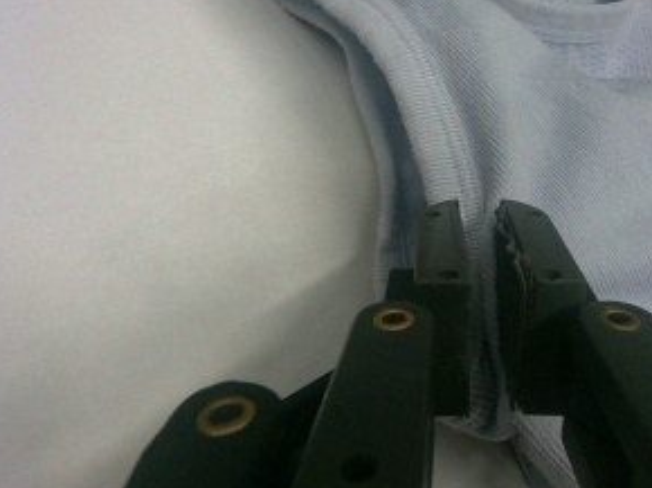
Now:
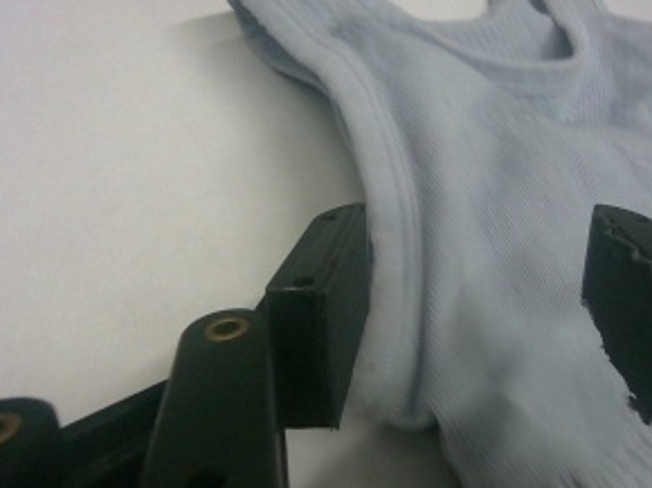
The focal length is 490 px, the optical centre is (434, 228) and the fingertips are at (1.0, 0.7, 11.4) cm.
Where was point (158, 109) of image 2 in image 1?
[175, 53]
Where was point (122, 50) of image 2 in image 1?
out of view
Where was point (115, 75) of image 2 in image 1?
[127, 14]
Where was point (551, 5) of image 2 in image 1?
out of view
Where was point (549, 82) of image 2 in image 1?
[597, 27]
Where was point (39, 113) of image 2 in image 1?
[52, 52]
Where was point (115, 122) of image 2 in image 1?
[133, 66]
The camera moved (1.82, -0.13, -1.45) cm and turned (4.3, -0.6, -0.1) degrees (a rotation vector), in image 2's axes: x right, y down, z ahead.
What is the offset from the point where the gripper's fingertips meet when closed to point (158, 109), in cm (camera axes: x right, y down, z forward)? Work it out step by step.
Same point in image 1: (175, 53)
Lens distortion: small
Without the rotation = (175, 53) rotated by (-4.3, 0.6, 0.1) degrees = (188, 94)
Shift in x = 188 − 158 = 30 px
Pixels from centre = 188 − 434 = -246 px
Depth = (focal length × move right − pixels from centre × move ahead) ÷ shift = (490 × 1.82 − (-246) × (-1.45)) ÷ 30 = (891.8 − 356.7) ÷ 30 = 535.1 ÷ 30 = 17.8 cm
Right of the camera = (x − centre x) × depth ÷ focal length = (158 − 434) × 17.8 ÷ 490 = -10.0 cm
Down from the camera = (y − centre y) × depth ÷ focal length = (109 − 228) × 17.8 ÷ 490 = -4.3 cm
Offset = (right, down, depth) − fingertips = (-10.0, -4.3, 17.8) − (1.0, 0.7, 11.4) = (-11.0, -5.0, 6.4) cm
Would the fingertips close on that exact spot? no
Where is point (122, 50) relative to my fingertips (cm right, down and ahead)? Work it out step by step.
Same point in image 1: out of view, so can't triangulate
Estimated depth ≈ 19.9 cm
Right of the camera = (x − centre x) × depth ÷ focal length = (122 − 434) × 19.9 ÷ 490 = -12.7 cm
Down from the camera = (y − centre y) × depth ÷ focal length = (50 − 228) × 19.9 ÷ 490 = -7.2 cm
Offset = (right, down, depth) − fingertips = (-12.7, -7.2, 19.9) − (1.0, 0.7, 11.4) = (-13.7, -7.9, 8.5) cm
Would the fingertips close on that exact spot? no
